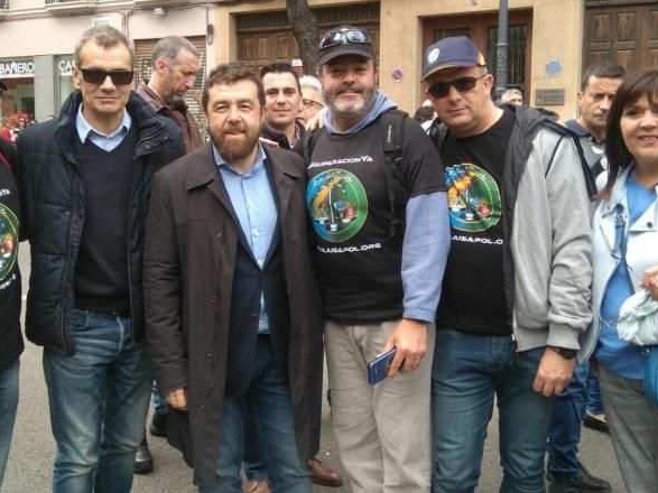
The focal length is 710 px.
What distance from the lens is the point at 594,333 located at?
261 cm

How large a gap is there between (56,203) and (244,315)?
851 millimetres

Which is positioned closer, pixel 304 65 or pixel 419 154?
pixel 419 154

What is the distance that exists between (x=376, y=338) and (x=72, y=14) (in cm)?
1874

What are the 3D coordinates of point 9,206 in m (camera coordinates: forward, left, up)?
(2.60, 1.20, 0.15)

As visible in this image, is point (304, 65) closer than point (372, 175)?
No

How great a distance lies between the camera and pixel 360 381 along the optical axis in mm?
2887

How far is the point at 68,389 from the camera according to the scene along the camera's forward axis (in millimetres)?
2784

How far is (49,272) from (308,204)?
104 centimetres

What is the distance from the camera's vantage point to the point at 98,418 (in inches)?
112

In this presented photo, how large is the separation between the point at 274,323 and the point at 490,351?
812mm

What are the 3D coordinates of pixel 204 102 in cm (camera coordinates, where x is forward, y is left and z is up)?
(279, 50, 58)

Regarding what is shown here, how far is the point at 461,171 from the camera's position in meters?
2.76

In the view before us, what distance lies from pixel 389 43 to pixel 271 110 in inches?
458

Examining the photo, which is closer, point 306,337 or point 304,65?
point 306,337

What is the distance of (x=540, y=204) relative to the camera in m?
2.58

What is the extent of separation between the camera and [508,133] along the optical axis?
272 cm

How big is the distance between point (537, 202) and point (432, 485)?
1160mm

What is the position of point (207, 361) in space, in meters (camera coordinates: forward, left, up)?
(2.63, 0.45, -0.42)

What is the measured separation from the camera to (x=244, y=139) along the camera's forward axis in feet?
8.74

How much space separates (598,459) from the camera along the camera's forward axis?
424 centimetres
